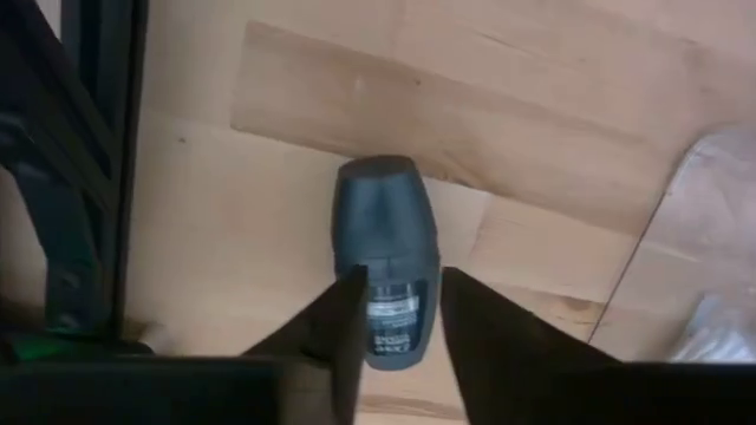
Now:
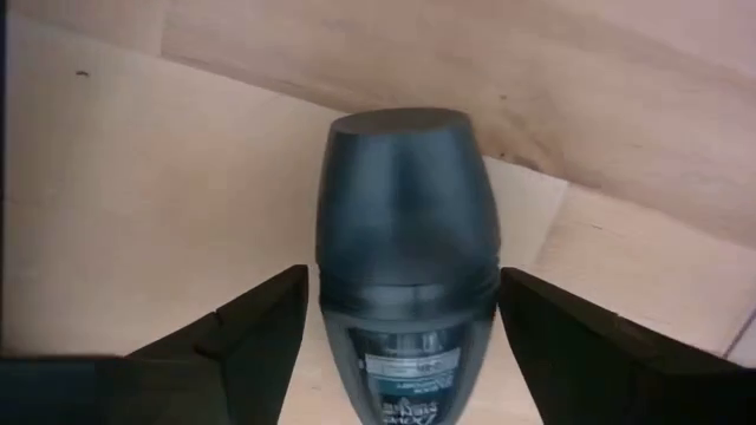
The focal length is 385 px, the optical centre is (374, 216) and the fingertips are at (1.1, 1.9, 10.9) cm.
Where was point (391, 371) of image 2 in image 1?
[378, 312]
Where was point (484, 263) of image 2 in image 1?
[428, 245]
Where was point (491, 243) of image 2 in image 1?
[434, 235]
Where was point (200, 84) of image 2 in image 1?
[255, 143]
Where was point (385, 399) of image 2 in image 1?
[376, 333]
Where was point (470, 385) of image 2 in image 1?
[430, 325]
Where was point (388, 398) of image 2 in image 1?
[377, 332]
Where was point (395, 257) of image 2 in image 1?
[376, 243]
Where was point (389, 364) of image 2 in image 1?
[376, 307]
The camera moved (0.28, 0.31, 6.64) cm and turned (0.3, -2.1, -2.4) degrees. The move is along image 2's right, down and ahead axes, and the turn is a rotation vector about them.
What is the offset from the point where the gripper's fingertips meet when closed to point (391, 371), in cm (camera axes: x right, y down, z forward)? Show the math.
In image 1: (378, 312)
Lens distortion: small
Corrected for the turn = (378, 312) rotated by (-0.3, 2.1, 2.4) degrees = (388, 315)
Parallax in y = 315 - 371 = -56 px
Pixels from centre = 315 - 216 = 99 px
Depth = (focal length · move down - pixels from centre · move ahead) / parallax = (385 · 0.31 - 99 · 6.64) / (-56) = (119.35 - 657.36) / (-56) = -538.01 / (-56) = 9.6 cm
Right of the camera = (x - centre x) · depth / focal length = (391 - 374) · 9.6 / 385 = 0.4 cm
Down from the camera = (y - centre y) · depth / focal length = (371 - 216) · 9.6 / 385 = 3.9 cm
Offset = (right, down, depth) - fingertips = (0.4, 3.9, 9.6) - (1.1, 1.9, 10.9) = (-0.7, 2.0, -1.3) cm
Between the fingers? maybe
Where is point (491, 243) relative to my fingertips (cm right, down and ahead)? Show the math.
In image 1: (434, 235)
Lens distortion: small
Corrected for the turn = (434, 235) rotated by (-0.3, 2.1, 2.4) degrees = (448, 240)
Parallax in x = 448 - 491 = -43 px
Pixels from centre = 448 - 374 = 74 px
Depth = (focal length · move right - pixels from centre · move ahead) / parallax = (385 · 0.28 - 74 · 6.64) / (-43) = (107.8 - 491.36) / (-43) = -383.56 / (-43) = 8.9 cm
Right of the camera = (x - centre x) · depth / focal length = (491 - 374) · 8.9 / 385 = 2.7 cm
Down from the camera = (y - centre y) · depth / focal length = (243 - 216) · 8.9 / 385 = 0.6 cm
Offset = (right, down, depth) - fingertips = (2.7, 0.6, 8.9) - (1.1, 1.9, 10.9) = (1.6, -1.3, -2.0) cm
Between the fingers? no
